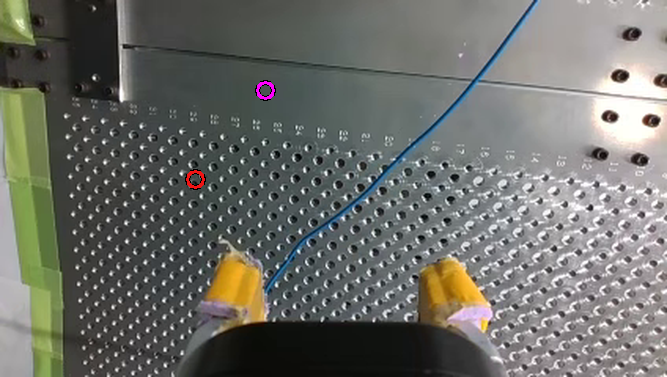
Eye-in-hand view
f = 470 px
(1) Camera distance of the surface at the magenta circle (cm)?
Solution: Approx. 41.5 cm.
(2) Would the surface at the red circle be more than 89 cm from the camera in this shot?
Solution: Nope.
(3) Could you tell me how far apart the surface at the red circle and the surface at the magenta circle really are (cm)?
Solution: Approx. 11.1 cm.
